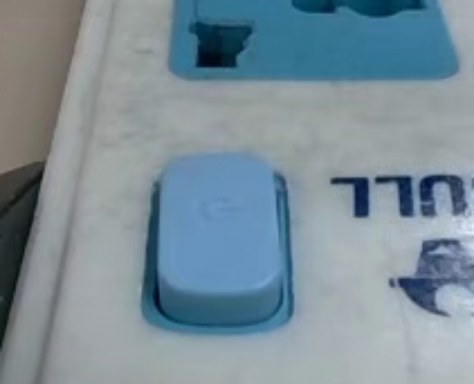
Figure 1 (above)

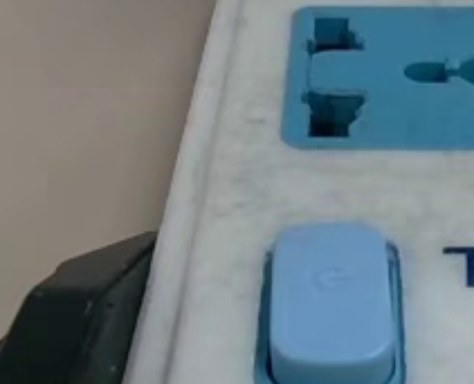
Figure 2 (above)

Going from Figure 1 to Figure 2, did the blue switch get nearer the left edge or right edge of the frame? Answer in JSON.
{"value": "right edge"}
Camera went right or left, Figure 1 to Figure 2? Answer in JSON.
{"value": "left"}
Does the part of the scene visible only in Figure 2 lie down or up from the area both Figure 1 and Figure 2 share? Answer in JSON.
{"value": "up"}
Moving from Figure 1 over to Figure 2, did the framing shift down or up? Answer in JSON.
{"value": "up"}
